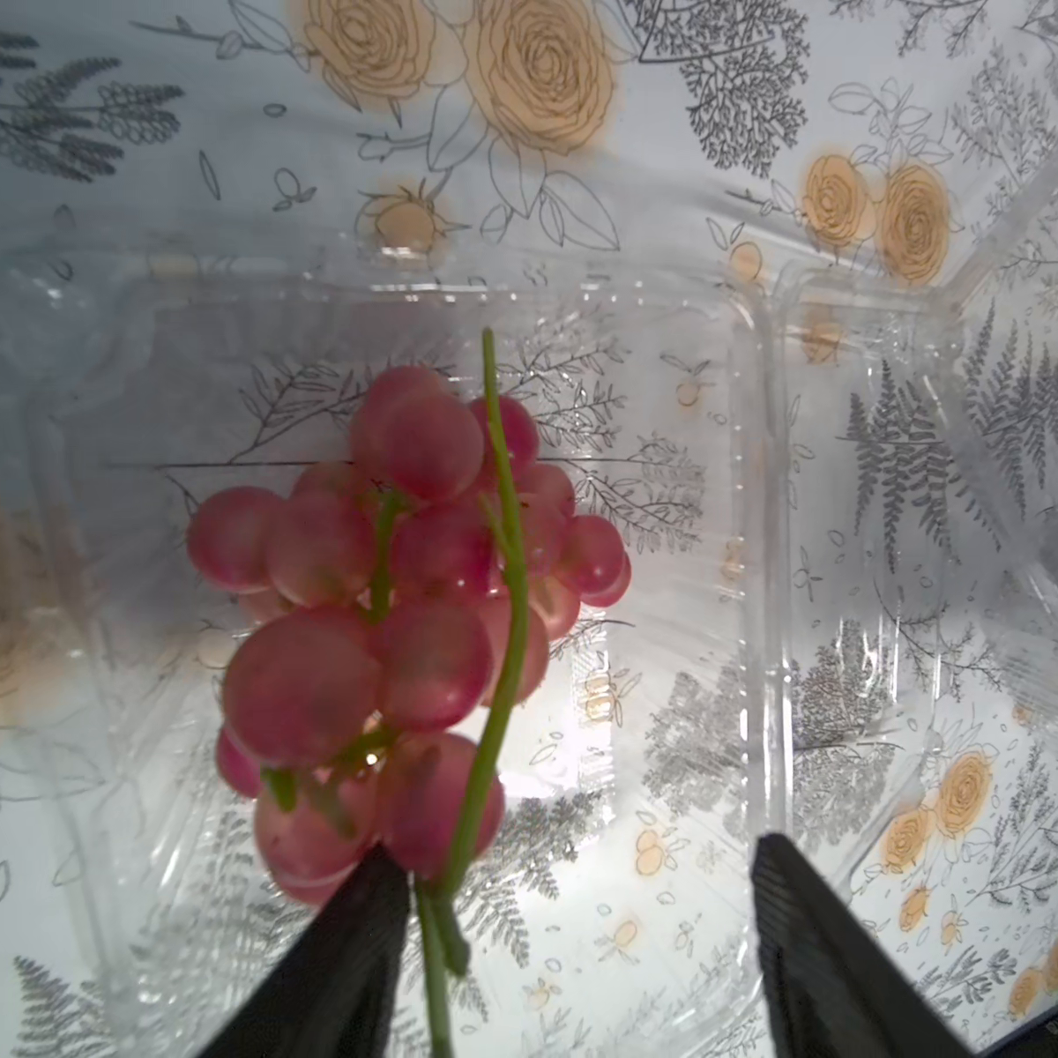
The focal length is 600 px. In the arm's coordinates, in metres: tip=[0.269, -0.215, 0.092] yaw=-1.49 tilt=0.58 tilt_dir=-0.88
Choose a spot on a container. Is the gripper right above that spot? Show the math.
Container: pixel (172, 368)
Spot straight below the gripper: (439, 687)
Gap right in the image ≈ -0.054 m
Gap up in the image ≈ 0.077 m
Image right, in the arm's axes = (cos(yaw), sin(yaw)) = (cos(-1.49), sin(-1.49)) = (0.081, -0.997)
Image up, in the arm's axes = (-sin(yaw), cos(yaw)) = (0.997, 0.081)
Move = gap right × image right + gap up × image up = -0.054 × (0.081, -0.997) + 0.077 × (0.997, 0.081) = (0.072, 0.060) m
New position = tip + move = (0.269, -0.215) + (0.072, 0.060) = (0.341, -0.155) m
Length of the move = √(0.072² + 0.060²) = 0.094 m
Lined up (within 0.02 m)? 0.094 ≥ 0.02, so no
